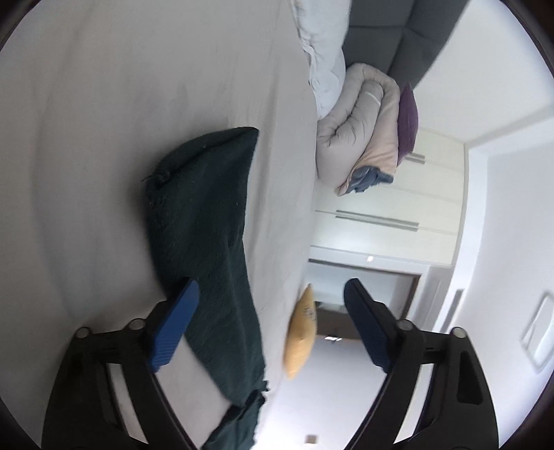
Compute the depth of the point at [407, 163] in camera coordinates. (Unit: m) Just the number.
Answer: 1.980
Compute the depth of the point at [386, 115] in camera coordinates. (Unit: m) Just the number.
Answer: 0.940
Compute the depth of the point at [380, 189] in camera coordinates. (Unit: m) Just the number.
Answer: 2.108
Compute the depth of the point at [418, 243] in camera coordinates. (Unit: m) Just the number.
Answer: 2.087
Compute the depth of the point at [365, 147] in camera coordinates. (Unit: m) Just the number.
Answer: 0.987
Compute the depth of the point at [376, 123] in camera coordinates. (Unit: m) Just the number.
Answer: 0.964
